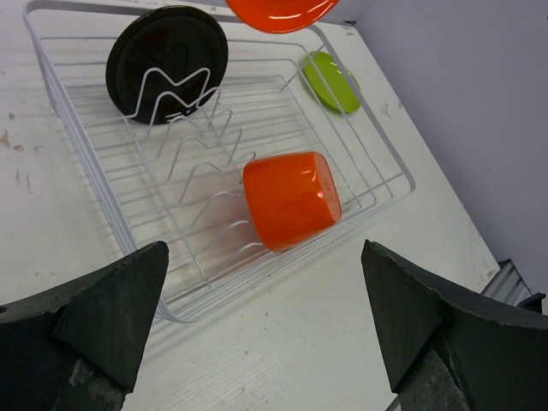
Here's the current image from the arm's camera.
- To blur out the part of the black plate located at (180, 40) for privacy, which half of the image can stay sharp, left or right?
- Right.
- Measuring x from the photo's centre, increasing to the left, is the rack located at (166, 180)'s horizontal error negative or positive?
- Positive.
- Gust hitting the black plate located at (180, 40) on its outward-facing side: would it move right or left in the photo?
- Right.
